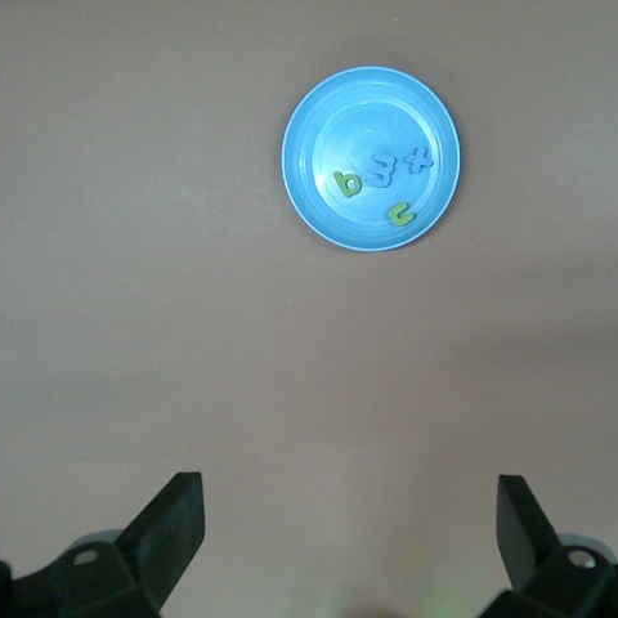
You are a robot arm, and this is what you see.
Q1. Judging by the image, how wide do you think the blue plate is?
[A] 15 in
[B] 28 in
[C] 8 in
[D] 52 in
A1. C

